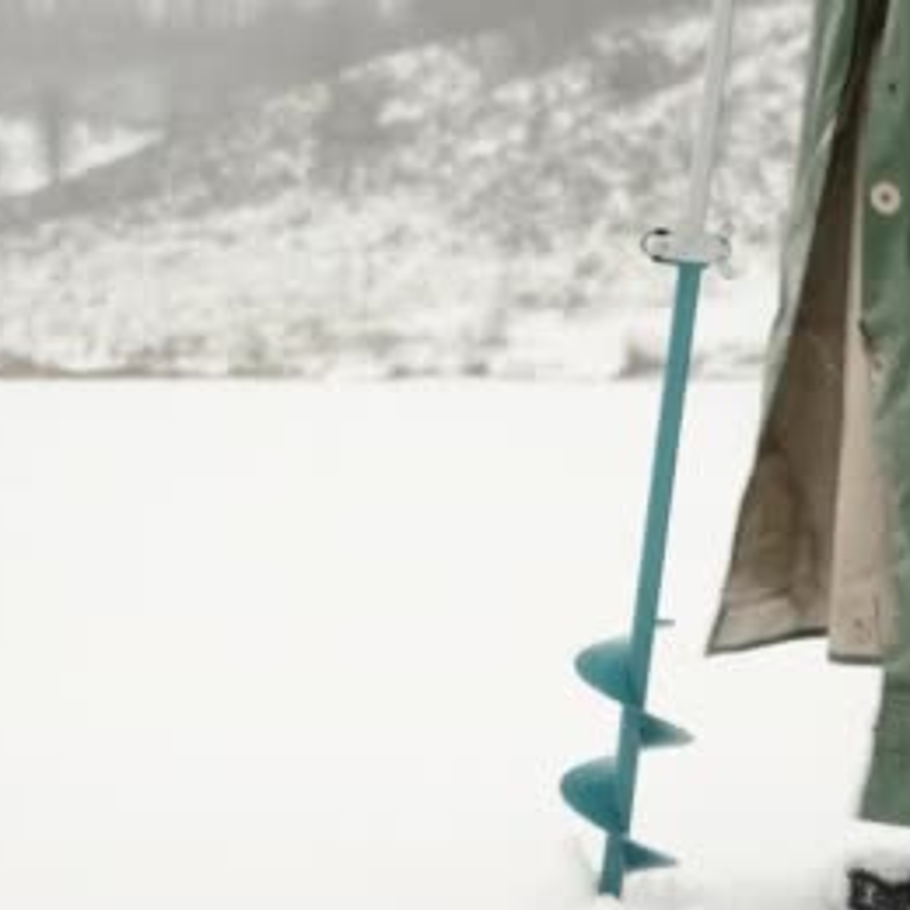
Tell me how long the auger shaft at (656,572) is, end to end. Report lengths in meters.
0.68
